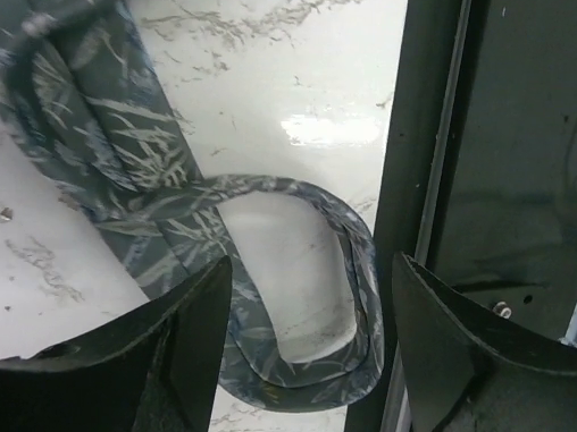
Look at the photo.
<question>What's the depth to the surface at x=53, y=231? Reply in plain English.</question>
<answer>Estimated at 19.1 cm.</answer>
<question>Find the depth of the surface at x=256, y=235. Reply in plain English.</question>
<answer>Maybe 21.4 cm.</answer>
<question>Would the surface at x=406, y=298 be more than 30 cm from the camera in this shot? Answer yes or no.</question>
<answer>no</answer>
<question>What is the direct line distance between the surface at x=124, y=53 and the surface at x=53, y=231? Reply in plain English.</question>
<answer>Roughly 8.0 cm in a straight line.</answer>
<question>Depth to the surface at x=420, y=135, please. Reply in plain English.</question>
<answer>21.4 cm, roughly.</answer>
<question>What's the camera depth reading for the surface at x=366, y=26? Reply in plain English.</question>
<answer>Close to 18.6 cm.</answer>
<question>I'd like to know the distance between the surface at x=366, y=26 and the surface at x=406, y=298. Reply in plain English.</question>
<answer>About 12.1 cm.</answer>
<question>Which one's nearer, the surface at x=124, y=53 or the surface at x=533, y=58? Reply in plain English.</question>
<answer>Looks like the surface at x=124, y=53.</answer>
